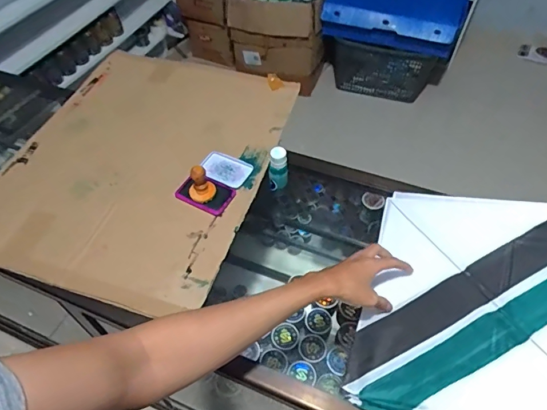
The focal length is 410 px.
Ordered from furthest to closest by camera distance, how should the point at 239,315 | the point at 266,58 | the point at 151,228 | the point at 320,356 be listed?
the point at 266,58
the point at 320,356
the point at 151,228
the point at 239,315

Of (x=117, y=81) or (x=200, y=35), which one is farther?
(x=200, y=35)

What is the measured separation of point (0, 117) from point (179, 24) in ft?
4.50

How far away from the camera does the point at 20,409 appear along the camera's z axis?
282mm

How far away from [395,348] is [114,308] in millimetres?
436

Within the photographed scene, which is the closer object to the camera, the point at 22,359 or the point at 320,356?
the point at 22,359

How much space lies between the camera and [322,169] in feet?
2.73

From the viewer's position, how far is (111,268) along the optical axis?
686 millimetres

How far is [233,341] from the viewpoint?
465mm

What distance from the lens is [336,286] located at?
0.55m

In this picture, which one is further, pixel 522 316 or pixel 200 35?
pixel 200 35

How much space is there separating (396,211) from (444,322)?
24.7cm

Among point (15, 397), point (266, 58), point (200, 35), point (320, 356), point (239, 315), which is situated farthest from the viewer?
point (200, 35)

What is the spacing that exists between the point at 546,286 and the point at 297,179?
1014 millimetres

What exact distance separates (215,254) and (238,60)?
7.179 feet

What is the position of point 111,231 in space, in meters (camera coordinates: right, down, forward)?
(-0.289, 0.048, 0.731)

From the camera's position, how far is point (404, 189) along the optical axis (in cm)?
79.4

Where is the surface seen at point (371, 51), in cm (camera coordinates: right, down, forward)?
(52.2, -82.2, 221.9)

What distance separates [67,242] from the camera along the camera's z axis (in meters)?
0.73

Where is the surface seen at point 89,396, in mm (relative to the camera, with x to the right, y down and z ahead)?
(-155, 161, 344)

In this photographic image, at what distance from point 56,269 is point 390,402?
558 mm

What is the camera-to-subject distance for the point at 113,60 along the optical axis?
3.545 feet

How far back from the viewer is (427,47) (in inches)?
84.35
